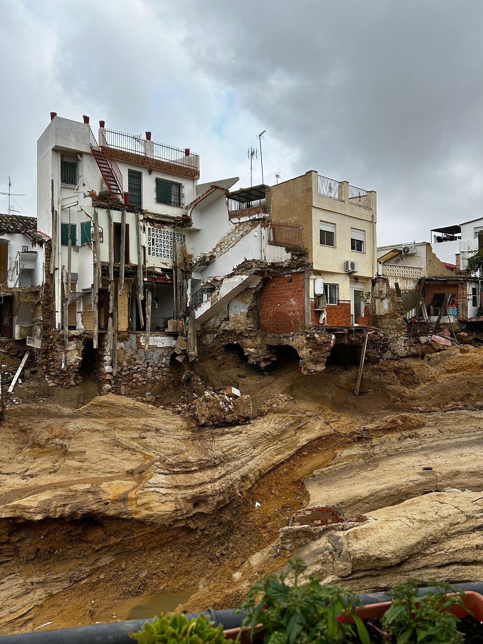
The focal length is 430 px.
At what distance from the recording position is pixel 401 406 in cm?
1597

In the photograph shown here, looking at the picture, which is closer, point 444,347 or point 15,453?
point 15,453

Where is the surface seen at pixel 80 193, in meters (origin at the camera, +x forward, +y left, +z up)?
(19.55, 7.33, 5.86)

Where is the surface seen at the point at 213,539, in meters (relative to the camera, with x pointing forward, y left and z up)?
(10.20, 0.67, -5.16)

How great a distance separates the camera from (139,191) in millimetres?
21594

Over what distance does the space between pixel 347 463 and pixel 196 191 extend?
17251 millimetres

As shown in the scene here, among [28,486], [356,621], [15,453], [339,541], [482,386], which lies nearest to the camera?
[356,621]

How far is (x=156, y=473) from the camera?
10.8 metres

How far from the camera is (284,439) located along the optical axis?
1355 cm

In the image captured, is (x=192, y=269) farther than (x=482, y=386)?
Yes

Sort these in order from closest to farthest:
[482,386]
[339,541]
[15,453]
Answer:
[339,541]
[15,453]
[482,386]

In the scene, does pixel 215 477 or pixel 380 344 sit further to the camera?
pixel 380 344

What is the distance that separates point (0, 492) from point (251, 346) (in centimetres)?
1215

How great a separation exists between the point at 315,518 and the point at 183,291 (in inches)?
578

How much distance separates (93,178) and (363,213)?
13.4 m

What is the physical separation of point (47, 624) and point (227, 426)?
294 inches

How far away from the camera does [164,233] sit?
72.0ft

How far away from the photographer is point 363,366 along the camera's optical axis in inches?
742

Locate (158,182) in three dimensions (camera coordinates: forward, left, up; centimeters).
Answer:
(2214, 427, 720)

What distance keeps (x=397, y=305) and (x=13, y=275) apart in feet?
64.6

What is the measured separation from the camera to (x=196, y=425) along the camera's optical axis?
1452cm

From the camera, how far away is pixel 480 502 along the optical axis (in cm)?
809

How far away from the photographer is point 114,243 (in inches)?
786
